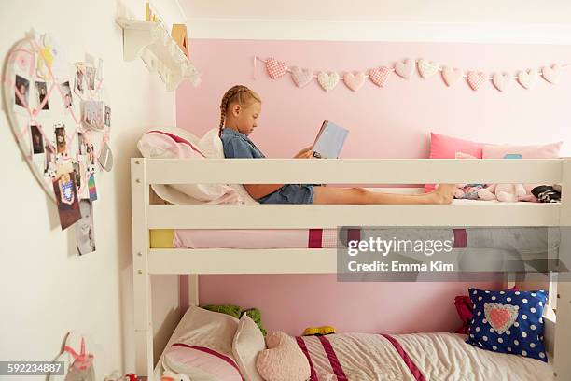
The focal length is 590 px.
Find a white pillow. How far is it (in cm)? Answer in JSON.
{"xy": [182, 151], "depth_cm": 220.6}
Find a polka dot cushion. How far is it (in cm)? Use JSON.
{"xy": [508, 322], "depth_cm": 290.0}
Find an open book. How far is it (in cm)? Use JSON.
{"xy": [329, 140], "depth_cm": 234.4}
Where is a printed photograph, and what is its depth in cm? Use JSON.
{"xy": [66, 200], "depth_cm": 175.9}
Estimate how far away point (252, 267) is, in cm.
213.3
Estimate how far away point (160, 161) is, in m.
2.124
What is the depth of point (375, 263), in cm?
220.5
